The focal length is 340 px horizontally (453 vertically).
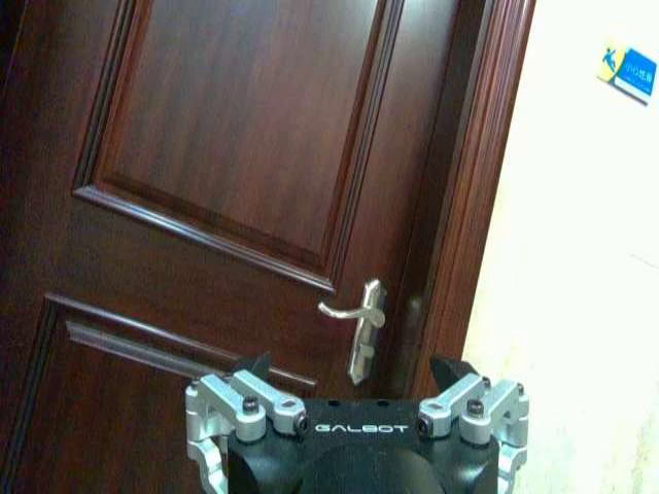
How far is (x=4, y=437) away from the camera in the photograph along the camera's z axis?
51.8 cm

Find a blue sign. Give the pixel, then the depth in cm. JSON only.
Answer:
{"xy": [625, 69], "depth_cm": 61.4}

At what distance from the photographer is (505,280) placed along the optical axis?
1.861 ft

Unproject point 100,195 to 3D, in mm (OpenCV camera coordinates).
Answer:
(-377, -64, 538)

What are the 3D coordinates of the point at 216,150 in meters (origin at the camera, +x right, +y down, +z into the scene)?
(-0.201, -0.126, 0.576)

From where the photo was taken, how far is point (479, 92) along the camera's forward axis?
55.1cm

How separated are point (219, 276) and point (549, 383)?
59.1 cm

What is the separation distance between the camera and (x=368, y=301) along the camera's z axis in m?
0.611

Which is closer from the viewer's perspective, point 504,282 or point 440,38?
point 504,282

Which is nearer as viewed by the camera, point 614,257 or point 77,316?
point 77,316

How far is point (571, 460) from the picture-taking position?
0.592 metres

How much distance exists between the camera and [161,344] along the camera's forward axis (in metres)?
0.555

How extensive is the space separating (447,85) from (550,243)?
0.930 ft

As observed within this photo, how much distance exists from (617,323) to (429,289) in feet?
1.233

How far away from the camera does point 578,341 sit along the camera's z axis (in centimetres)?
59.5

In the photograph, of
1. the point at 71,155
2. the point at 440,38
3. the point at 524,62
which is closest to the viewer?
the point at 71,155

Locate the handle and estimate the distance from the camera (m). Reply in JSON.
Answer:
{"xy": [360, 325], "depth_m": 0.607}

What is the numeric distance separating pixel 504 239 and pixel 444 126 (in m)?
0.185

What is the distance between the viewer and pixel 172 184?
0.562 meters
